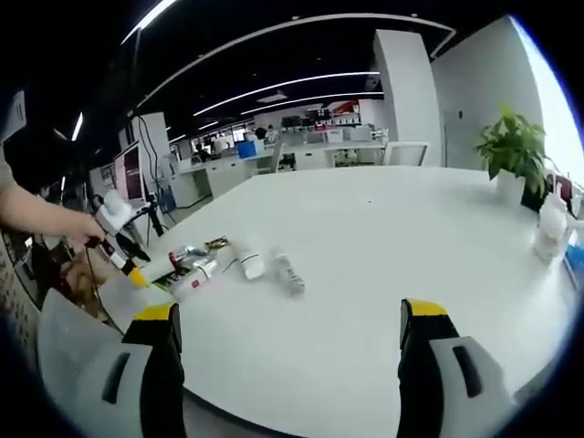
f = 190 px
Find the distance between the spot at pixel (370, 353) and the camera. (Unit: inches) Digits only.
6.9
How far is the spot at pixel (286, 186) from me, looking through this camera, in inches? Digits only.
35.8
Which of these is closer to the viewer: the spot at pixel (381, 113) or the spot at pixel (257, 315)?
spot at pixel (257, 315)
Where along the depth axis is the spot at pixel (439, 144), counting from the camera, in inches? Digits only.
77.5
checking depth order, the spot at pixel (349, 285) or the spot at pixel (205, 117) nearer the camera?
spot at pixel (349, 285)
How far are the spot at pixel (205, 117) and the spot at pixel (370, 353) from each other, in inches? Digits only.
250.8
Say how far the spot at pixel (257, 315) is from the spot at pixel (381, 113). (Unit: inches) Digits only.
248.5
